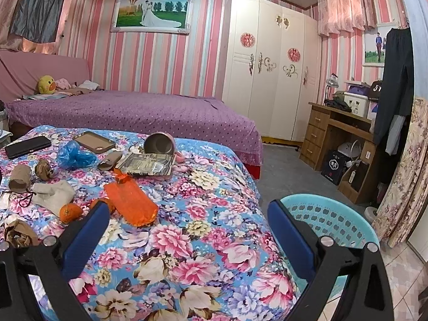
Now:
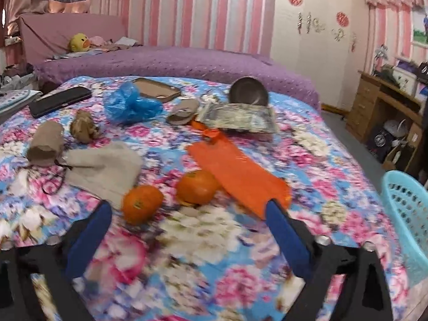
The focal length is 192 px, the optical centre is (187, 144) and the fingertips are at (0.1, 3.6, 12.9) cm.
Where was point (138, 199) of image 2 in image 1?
[67, 210]
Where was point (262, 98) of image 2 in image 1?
[172, 148]
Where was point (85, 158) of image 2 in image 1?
[44, 188]
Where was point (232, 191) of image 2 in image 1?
[120, 210]
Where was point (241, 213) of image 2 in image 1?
[125, 223]
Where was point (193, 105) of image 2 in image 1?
[115, 156]
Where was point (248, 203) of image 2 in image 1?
[128, 217]
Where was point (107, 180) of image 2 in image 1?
[54, 202]
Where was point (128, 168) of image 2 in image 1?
[66, 196]
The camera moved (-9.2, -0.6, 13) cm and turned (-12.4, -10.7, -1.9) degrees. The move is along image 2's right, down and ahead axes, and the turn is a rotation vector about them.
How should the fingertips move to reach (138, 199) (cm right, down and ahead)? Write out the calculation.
Same point in image 1: (67, 210)
Lens distortion: too large to triangulate
Estimated depth ≈ 13.8 cm
Right of the camera ≈ -3.7 cm
Down from the camera ≈ 4.2 cm
From the fingertips = (right, down, depth) − fingertips = (-3.7, 4.2, 13.8) − (0.1, 3.6, 12.9) = (-3.8, 0.6, 0.9) cm
Between the fingers? maybe
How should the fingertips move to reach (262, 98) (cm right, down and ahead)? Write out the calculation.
Same point in image 1: (172, 148)
Lens distortion: too large to triangulate
Estimated depth ≈ 32.6 cm
Right of the camera ≈ 13.8 cm
Down from the camera ≈ -8.5 cm
From the fingertips = (right, down, depth) − fingertips = (13.8, -8.5, 32.6) − (0.1, 3.6, 12.9) = (13.7, -12.1, 19.7) cm
Between the fingers? no
